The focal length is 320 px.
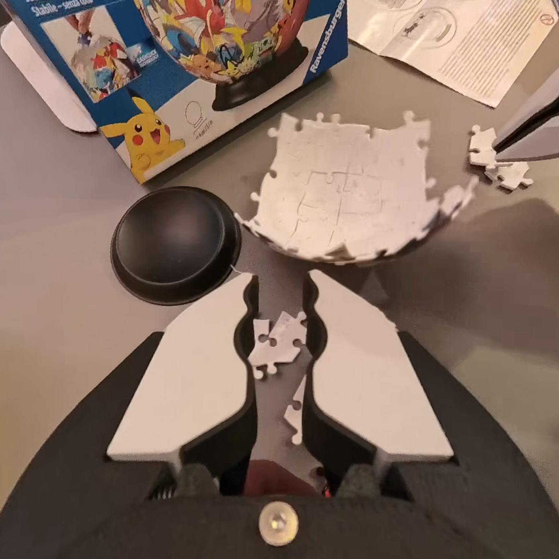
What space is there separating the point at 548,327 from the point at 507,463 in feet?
0.60

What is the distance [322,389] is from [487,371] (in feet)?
0.54

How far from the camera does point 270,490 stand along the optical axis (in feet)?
0.55

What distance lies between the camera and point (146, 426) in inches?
2.57

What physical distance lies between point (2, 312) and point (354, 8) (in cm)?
37.5

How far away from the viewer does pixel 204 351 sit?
8.5 cm

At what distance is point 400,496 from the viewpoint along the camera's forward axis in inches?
2.19

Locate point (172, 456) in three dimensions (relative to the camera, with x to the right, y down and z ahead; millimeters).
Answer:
(-21, 35, 60)

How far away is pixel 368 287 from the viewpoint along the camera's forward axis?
0.21m

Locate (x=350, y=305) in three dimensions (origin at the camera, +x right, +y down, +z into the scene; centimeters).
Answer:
(2.3, 0.9, 10.4)

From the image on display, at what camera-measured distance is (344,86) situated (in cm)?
27.4

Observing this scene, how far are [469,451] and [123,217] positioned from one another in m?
0.23

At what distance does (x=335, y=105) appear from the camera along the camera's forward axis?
0.876 feet

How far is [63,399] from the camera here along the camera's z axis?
0.19 metres

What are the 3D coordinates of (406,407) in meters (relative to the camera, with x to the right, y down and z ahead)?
(0.028, 0.029, 0.069)

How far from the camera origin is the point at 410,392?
0.239 ft
